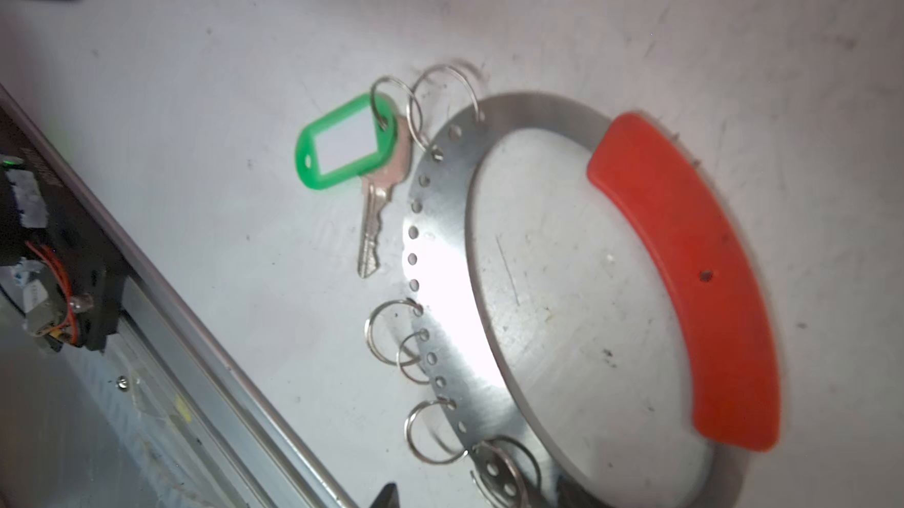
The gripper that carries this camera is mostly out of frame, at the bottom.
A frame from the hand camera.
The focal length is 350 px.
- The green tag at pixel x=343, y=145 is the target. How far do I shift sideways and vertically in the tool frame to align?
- 0.044 m to the left / 0.080 m up
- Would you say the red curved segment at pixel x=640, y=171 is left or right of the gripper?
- Right
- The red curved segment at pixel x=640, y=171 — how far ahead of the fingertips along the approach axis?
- 0.029 m
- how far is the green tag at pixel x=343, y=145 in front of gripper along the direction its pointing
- 0.073 m
